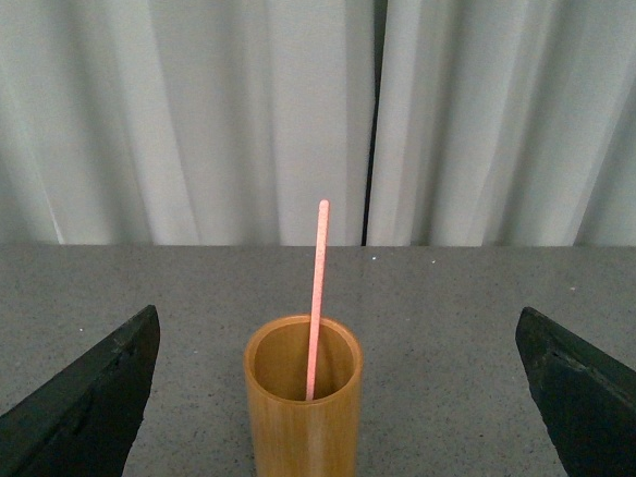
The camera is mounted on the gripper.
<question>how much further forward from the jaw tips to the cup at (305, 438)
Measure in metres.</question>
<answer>0.090</answer>
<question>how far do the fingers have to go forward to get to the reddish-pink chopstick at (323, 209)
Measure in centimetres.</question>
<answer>19.7</answer>
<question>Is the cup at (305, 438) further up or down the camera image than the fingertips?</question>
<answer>down</answer>
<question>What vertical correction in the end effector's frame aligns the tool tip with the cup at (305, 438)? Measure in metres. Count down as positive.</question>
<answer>0.184</answer>
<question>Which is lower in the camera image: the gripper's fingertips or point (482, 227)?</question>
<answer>the gripper's fingertips</answer>
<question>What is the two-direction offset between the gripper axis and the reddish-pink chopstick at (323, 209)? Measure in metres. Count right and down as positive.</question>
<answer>(0.012, 0.078)</answer>
